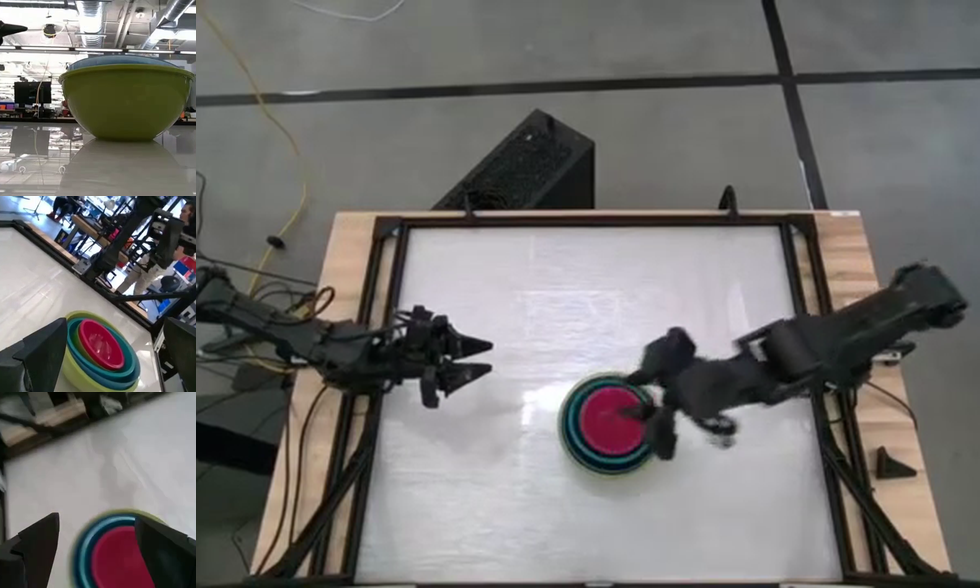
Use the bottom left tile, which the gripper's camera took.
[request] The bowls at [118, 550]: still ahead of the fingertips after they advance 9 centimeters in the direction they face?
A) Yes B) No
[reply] A
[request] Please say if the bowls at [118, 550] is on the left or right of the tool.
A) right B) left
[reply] A
